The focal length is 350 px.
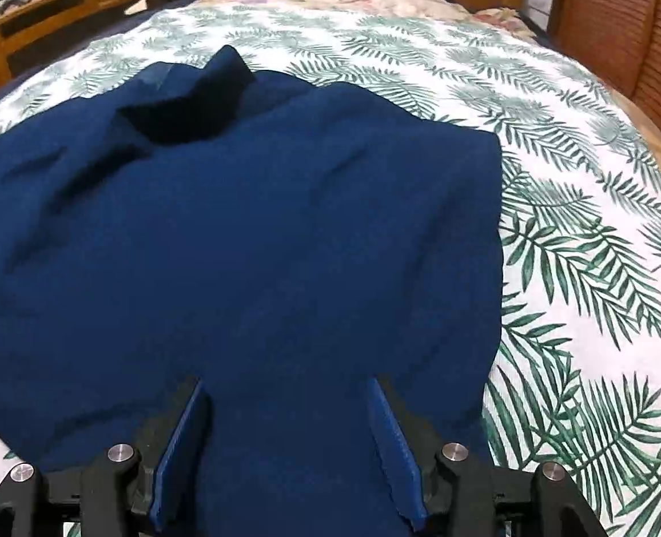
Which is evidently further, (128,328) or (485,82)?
(485,82)

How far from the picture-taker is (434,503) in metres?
0.062

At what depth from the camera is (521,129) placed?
0.337 metres

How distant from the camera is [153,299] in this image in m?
0.137

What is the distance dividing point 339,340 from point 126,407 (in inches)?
3.40

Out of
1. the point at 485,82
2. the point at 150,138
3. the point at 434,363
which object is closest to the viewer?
the point at 434,363

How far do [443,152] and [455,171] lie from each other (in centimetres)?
2.3

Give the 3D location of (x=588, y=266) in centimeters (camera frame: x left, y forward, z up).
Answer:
(-19.0, 20.6, 0.6)

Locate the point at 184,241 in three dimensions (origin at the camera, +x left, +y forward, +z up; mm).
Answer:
(69, 157, 14)

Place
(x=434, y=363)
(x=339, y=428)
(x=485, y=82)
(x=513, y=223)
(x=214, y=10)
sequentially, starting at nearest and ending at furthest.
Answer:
(x=339, y=428)
(x=434, y=363)
(x=513, y=223)
(x=485, y=82)
(x=214, y=10)

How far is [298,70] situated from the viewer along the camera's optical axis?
40.2 cm

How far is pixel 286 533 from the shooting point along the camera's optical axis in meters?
0.083

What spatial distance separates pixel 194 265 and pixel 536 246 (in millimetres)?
217

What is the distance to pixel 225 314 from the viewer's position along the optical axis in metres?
0.136

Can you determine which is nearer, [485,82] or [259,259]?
[259,259]

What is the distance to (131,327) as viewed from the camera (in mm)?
127

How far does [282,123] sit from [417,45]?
460 millimetres

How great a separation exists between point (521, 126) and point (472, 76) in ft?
0.470

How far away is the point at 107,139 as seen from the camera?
17.3cm

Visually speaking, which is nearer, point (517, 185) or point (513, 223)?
point (513, 223)

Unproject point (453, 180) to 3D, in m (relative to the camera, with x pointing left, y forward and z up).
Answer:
(-0.079, 0.210, 0.056)

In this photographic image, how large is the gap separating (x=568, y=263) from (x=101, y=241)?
28.8cm

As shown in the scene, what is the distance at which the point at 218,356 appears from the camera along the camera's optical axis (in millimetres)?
125
